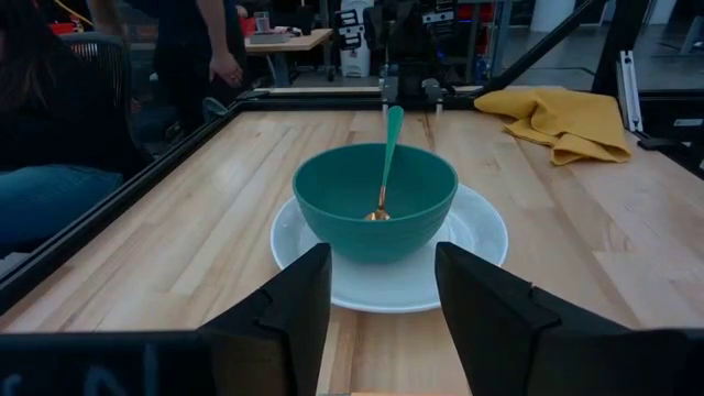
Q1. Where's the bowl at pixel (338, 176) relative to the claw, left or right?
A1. left

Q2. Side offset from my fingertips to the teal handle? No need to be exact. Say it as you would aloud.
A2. thirty-two millimetres to the right

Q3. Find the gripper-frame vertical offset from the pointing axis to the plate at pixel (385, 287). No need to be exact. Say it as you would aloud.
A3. one hundred nineteen millimetres down

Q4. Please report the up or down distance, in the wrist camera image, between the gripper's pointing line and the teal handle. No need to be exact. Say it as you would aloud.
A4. eleven millimetres up

